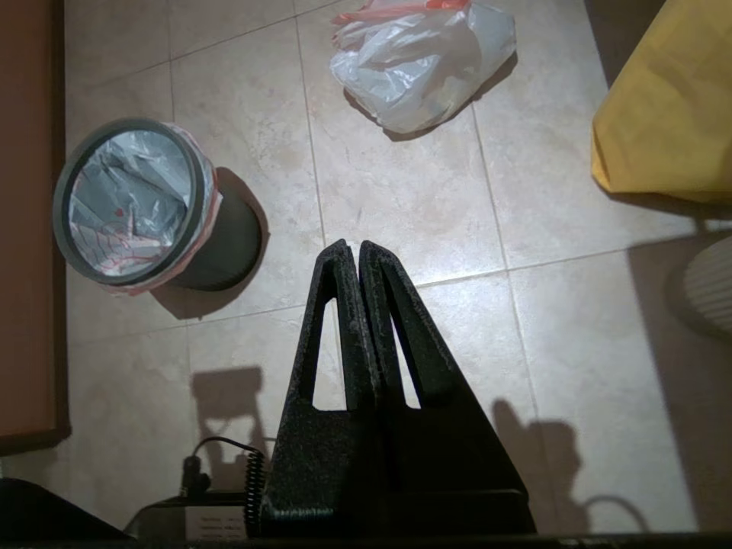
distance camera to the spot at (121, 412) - 95.0 cm
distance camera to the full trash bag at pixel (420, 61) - 73.6 cm
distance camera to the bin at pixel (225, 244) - 81.0 cm
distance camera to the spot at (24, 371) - 90.0 cm
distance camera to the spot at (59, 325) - 100.5 cm
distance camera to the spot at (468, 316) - 82.4 cm
